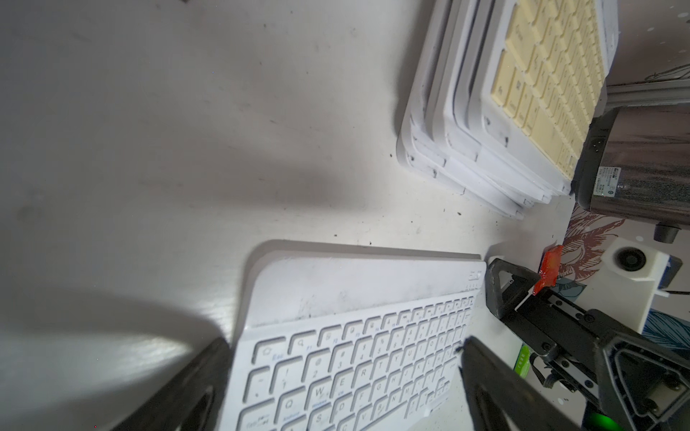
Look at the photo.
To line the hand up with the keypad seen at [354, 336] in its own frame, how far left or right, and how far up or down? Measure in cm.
Right by 0.6 cm, then down by 3.3 cm.
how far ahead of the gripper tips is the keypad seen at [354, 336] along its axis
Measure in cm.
2.9 cm.
